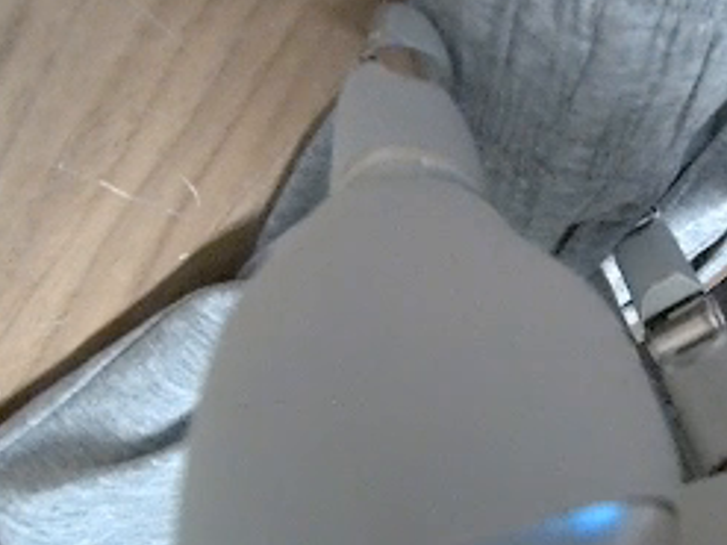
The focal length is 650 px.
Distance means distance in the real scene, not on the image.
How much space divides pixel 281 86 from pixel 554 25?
2.36 inches

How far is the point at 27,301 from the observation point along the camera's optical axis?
0.18 meters

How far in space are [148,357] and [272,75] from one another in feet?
0.25

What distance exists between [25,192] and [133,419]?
0.06m

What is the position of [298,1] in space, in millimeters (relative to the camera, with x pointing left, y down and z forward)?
(10, -48, 138)

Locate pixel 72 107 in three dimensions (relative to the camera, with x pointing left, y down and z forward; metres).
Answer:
(0.049, -0.027, 0.143)

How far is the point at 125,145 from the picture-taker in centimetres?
15.4

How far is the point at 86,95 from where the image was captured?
0.14m

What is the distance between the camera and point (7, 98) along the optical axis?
0.450 ft

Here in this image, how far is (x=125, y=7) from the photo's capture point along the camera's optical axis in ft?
0.42

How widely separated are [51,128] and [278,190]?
0.05 metres

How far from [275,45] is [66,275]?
2.89 inches

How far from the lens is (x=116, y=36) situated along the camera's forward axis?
134 millimetres

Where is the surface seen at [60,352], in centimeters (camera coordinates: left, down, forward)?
(7.2, 1.9, 19.8)

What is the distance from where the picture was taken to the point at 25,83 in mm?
136

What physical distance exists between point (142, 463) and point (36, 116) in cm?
9.5

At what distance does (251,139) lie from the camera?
16.4cm

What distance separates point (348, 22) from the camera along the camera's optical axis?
146mm
